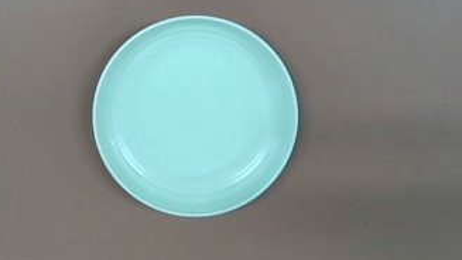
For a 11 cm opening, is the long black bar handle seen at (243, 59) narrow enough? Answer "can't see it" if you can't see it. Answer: can't see it
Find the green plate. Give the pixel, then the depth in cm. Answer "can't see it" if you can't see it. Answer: (195, 115), 55 cm
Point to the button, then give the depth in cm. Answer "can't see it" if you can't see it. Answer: can't see it
